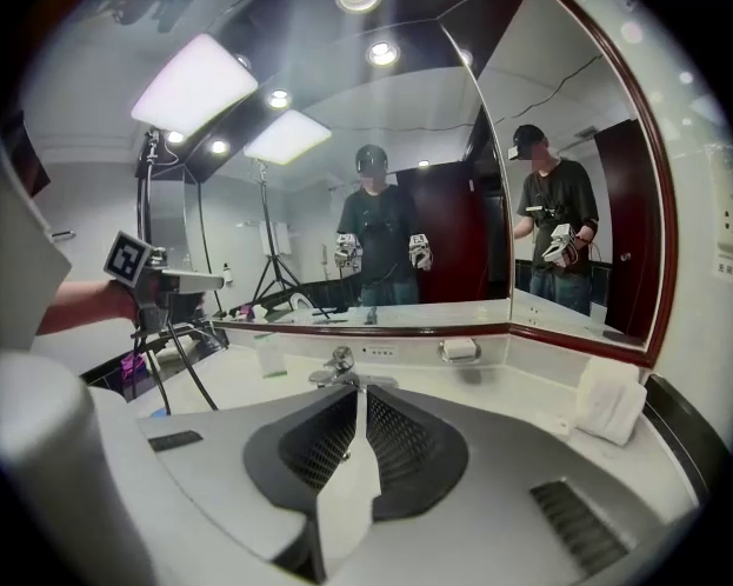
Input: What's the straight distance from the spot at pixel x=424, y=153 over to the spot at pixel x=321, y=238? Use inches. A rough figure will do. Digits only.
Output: 59
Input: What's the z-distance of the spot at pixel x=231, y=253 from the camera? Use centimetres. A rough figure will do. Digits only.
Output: 132
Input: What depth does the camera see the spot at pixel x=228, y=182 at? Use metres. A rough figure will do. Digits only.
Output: 1.24
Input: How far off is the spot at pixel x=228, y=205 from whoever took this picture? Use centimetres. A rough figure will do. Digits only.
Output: 127
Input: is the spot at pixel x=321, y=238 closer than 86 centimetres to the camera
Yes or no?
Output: No.
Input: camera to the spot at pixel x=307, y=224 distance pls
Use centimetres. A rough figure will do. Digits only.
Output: 204
